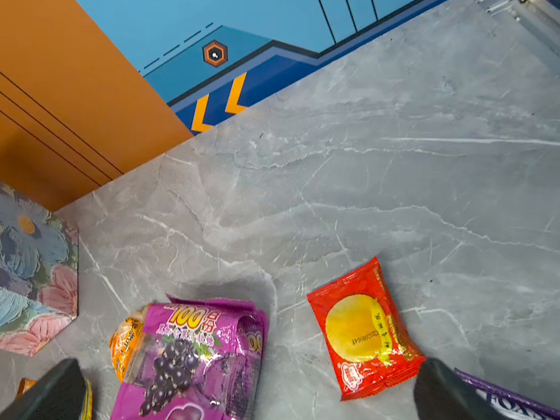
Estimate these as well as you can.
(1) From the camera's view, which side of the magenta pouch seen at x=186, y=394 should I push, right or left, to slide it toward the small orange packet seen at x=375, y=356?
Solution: left
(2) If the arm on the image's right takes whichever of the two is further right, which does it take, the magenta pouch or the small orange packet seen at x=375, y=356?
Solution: the small orange packet
